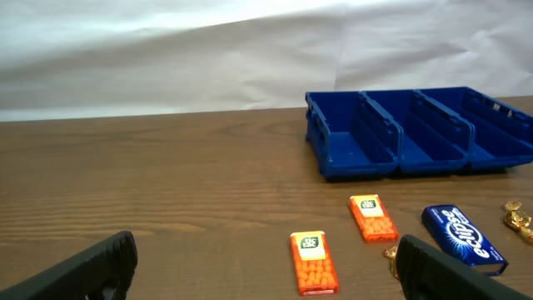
(1) A stop to keep the blue pack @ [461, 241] from being shoved away by the gripper should go on which side of the blue pack, left or right, in the camera's view?
(1) right (2) left
Solution: 1
(2) If the gripper moved left, as seen from its wrist camera, would that carry it toward the blue pack?
(1) yes (2) no
Solution: 2
(3) Scanning sideways across the image, starting from which edge, left or right, would the blue tray @ [430, 130] turn up later?
(1) left (2) right
Solution: 1
